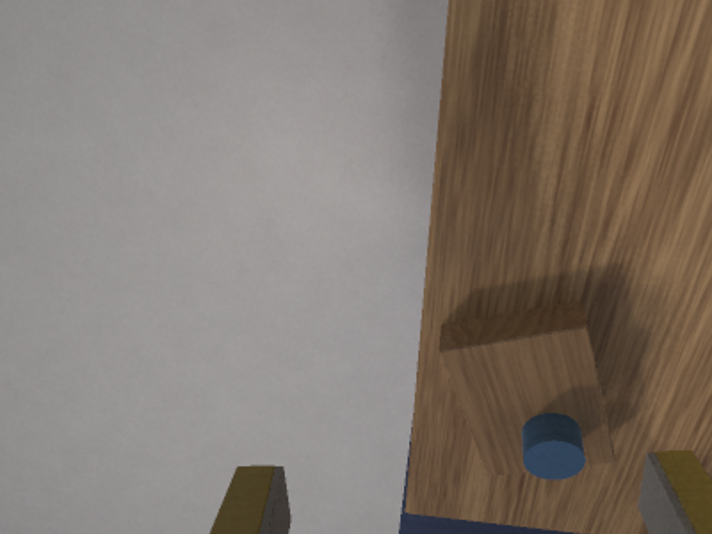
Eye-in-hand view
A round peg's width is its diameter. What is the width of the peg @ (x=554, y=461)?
roughly 2.1 centimetres

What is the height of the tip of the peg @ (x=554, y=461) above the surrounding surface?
roughly 1.2 centimetres

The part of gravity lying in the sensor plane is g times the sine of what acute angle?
roughly 37 deg

